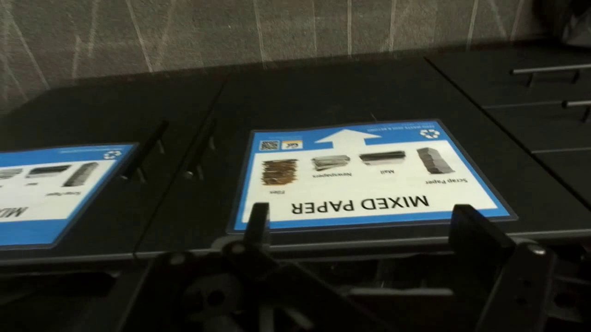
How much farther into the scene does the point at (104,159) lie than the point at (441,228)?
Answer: 16.9 cm
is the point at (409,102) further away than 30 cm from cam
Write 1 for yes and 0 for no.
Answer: 1
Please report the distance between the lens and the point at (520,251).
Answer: 11.6 cm
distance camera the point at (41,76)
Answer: 94.6 cm
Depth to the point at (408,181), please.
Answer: 40.3 cm
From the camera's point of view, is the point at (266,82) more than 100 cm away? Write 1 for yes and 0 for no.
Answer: 0
